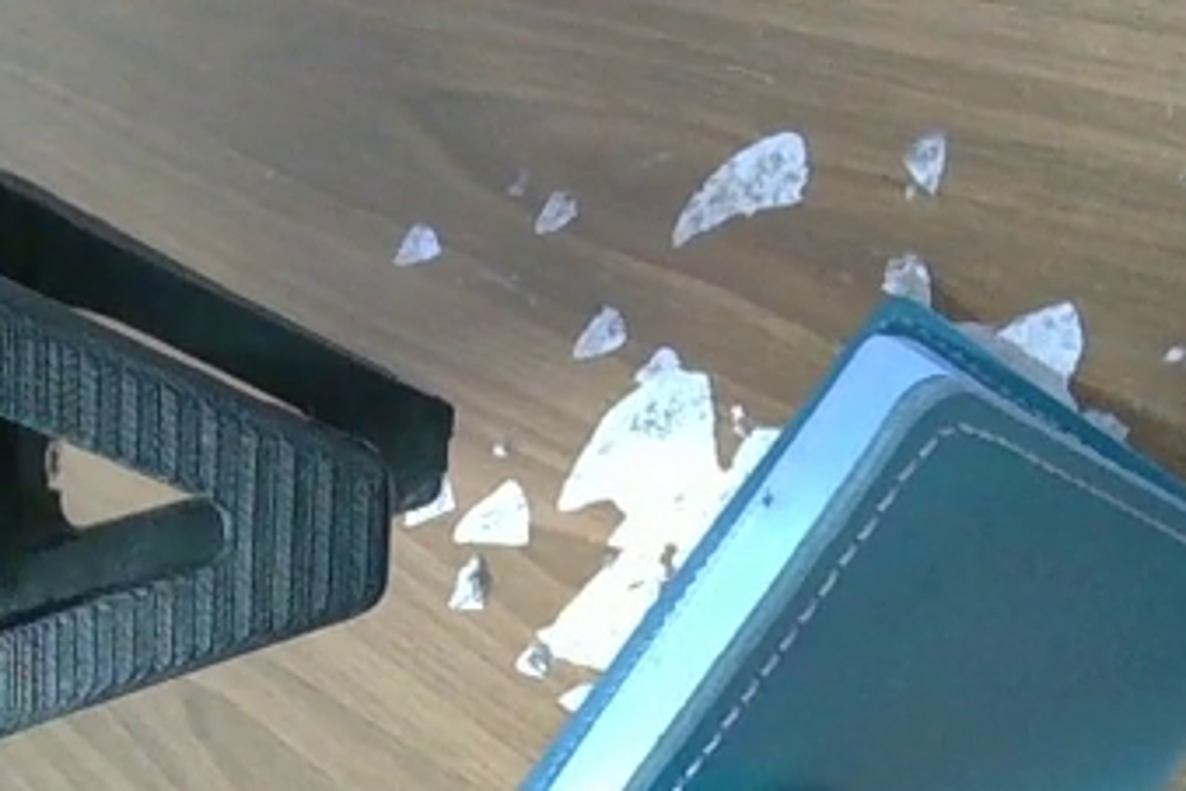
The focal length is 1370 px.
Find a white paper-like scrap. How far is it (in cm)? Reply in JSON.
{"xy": [764, 176], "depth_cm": 22.8}
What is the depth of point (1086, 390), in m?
0.192
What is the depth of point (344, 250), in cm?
28.6
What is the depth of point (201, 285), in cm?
18.3
